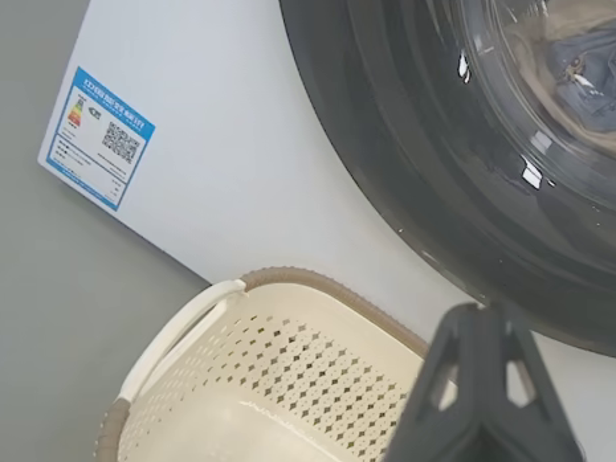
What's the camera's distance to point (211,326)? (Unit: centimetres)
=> Roughly 46.7cm
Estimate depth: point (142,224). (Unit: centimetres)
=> Roughly 60.6cm
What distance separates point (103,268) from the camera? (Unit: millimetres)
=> Roughly 610mm
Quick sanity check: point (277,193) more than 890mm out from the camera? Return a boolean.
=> False
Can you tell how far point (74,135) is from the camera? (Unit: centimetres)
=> Roughly 58.3cm
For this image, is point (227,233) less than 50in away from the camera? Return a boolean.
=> True
